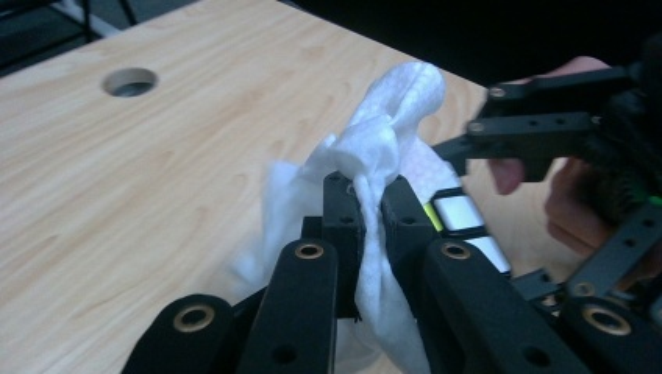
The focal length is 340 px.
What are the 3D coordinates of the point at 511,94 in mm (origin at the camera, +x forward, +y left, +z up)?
(178, -95, 49)

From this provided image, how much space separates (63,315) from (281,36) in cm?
35.4

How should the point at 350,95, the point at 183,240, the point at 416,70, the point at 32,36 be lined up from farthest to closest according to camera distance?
the point at 32,36
the point at 350,95
the point at 183,240
the point at 416,70

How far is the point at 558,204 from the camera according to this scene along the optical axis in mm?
185

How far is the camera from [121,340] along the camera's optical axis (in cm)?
18.9

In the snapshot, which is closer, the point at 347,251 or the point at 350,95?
the point at 347,251

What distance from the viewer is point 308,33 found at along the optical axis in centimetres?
42.8

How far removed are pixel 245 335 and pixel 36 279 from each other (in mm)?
217

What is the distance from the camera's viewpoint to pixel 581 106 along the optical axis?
170 millimetres

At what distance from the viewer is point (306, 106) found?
1.106 feet

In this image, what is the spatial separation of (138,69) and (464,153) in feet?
1.099

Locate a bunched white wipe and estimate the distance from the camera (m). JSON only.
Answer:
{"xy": [383, 147], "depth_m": 0.099}

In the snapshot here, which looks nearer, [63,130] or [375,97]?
[375,97]

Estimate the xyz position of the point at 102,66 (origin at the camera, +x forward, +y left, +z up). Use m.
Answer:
(0.341, 0.232, 0.123)

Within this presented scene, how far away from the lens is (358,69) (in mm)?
389

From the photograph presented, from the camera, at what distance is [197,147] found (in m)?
0.287

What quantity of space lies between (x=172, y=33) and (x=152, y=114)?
14.5 cm

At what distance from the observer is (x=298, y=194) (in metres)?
0.127
